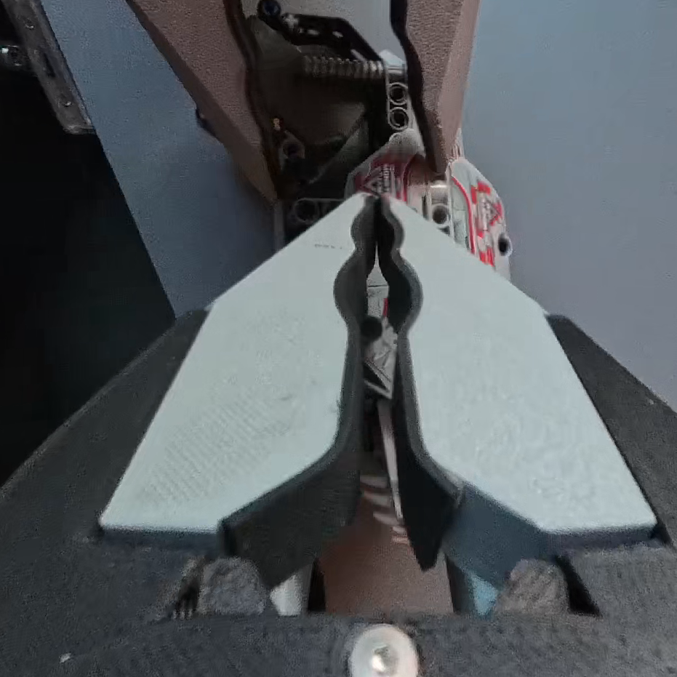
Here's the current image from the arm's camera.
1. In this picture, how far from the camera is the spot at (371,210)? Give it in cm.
Maybe 12.7 centimeters.
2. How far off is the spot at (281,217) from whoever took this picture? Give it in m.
The camera is 0.169 meters from the spot at (281,217).
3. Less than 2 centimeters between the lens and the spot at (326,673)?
Nope
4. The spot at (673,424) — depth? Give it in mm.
76 millimeters from the camera.
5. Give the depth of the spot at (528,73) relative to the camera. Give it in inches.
Depth: 8.5 inches.
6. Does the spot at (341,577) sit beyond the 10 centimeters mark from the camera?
Yep
